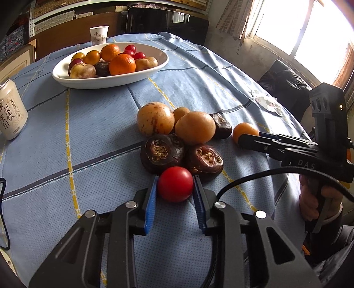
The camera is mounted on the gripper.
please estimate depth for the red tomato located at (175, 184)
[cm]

About 10.5 centimetres.

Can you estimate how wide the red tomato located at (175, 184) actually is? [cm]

About 3.0 centimetres.

